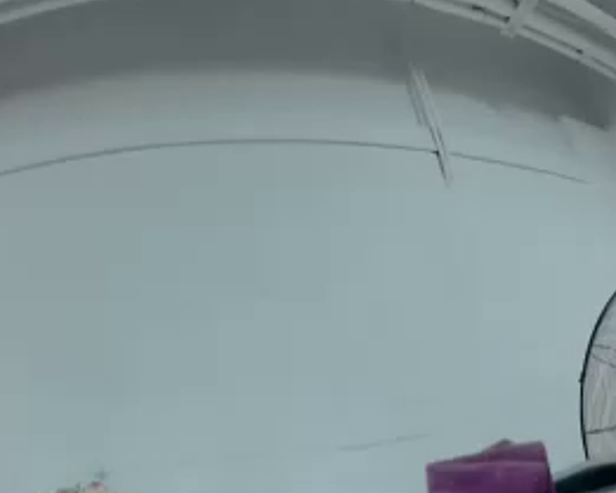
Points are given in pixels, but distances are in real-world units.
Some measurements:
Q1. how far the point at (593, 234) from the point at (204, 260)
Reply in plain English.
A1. I'd say 1.71 m.

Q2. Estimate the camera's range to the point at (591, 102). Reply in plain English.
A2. 2.01 m from the camera.

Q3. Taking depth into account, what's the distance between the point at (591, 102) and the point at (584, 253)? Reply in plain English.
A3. My estimate is 1.30 m.

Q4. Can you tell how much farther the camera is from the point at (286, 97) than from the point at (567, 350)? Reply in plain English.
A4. It's 0.36 m farther away.

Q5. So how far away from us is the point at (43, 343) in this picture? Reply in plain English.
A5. 0.91 m from the camera.

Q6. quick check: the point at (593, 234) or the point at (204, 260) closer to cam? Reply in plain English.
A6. The point at (204, 260) is nearer.

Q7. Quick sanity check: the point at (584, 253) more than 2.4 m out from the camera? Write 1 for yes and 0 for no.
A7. 0

